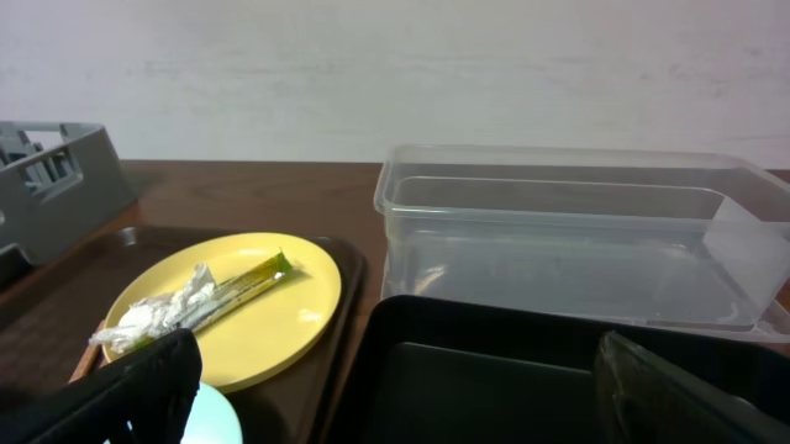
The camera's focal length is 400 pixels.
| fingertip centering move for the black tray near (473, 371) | 5.8 cm right, then 14.7 cm down |
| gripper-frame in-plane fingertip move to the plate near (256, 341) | 10.6 cm left, then 14.3 cm down |
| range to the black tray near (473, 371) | 28.6 cm |
